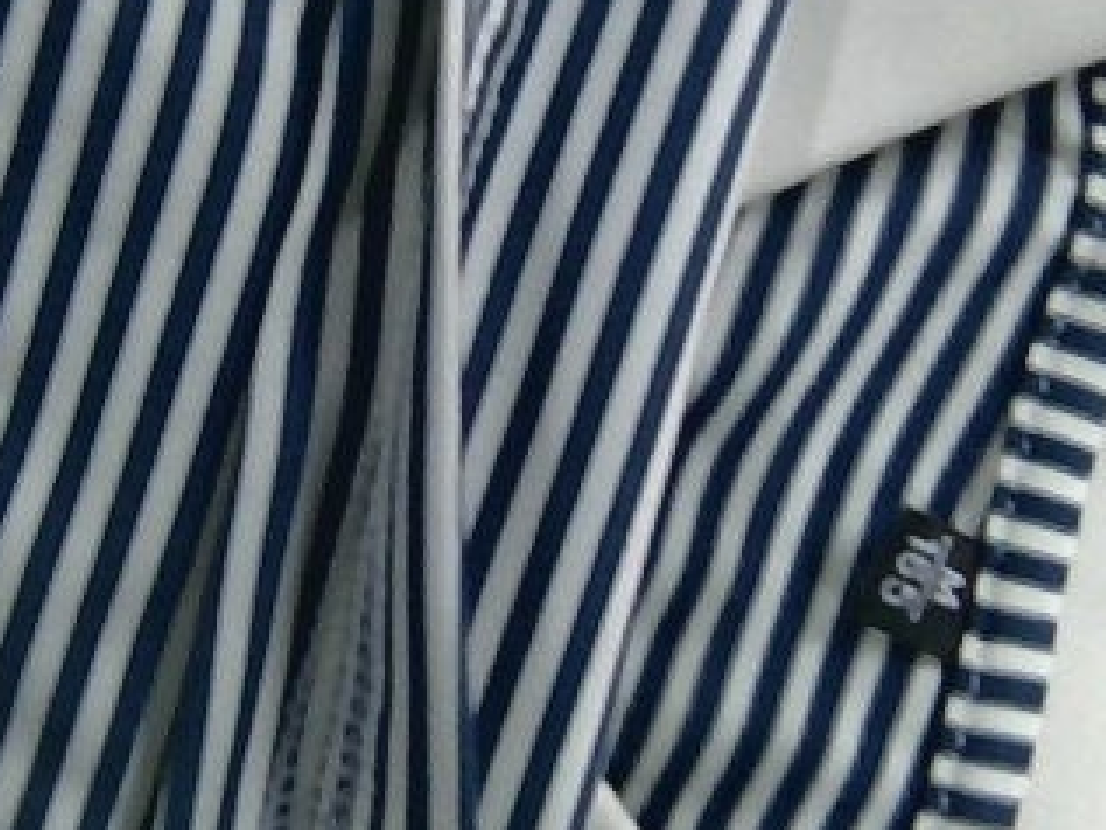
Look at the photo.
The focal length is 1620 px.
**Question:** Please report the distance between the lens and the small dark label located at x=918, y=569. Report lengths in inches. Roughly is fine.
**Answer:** 7

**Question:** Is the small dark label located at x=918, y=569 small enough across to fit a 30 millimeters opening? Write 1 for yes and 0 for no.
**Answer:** 1

